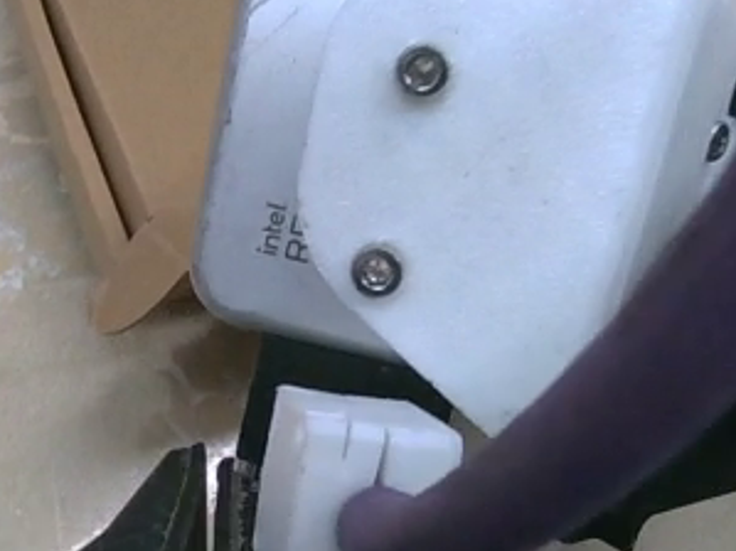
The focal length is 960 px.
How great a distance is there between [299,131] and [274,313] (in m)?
0.021

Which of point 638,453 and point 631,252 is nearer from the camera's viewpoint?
point 638,453

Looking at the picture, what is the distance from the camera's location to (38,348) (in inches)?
9.95

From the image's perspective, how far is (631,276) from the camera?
9.2cm

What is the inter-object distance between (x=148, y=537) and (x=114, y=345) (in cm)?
16.3

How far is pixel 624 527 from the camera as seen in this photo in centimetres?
16.0

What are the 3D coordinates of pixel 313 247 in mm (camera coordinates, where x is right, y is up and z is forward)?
(-6, 3, 97)

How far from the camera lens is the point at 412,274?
9.5cm

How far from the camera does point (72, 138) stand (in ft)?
0.779

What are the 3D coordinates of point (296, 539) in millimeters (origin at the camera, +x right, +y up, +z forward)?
(-7, -25, 89)

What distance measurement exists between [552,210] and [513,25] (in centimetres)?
1.7

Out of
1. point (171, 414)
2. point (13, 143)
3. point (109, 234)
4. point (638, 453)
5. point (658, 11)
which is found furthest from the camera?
point (13, 143)

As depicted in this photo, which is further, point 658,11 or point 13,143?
point 13,143

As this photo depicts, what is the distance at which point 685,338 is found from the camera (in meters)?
0.058

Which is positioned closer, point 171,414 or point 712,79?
point 712,79

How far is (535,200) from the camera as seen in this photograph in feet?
0.301

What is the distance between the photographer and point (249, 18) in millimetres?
106

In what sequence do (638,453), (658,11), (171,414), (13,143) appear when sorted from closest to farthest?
1. (638,453)
2. (658,11)
3. (171,414)
4. (13,143)

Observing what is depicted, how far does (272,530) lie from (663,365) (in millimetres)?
48

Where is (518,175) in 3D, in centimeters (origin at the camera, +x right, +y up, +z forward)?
(1.4, 0.9, 9.2)

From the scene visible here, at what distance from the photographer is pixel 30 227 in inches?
10.55

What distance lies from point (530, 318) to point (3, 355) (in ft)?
0.638
